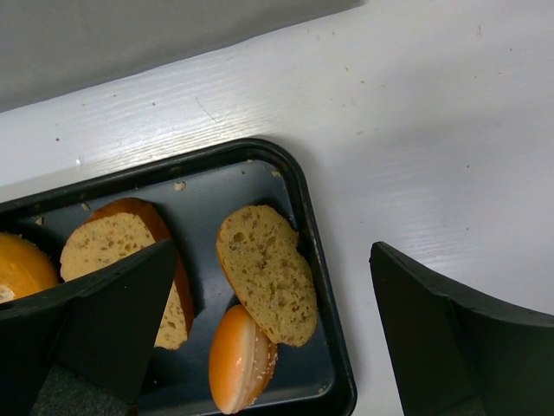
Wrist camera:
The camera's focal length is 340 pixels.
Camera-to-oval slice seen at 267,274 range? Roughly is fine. 23 centimeters or so.
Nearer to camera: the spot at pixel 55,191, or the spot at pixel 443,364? I'd say the spot at pixel 443,364.
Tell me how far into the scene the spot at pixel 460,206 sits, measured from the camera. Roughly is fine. 24 centimeters.
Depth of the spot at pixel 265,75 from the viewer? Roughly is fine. The spot at pixel 265,75 sits about 23 centimeters away.
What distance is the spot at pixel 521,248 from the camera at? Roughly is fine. Estimated at 25 centimeters.
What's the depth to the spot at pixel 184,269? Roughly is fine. Somewhere near 27 centimeters.
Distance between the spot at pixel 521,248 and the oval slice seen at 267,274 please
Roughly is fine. Roughly 19 centimeters in a straight line.
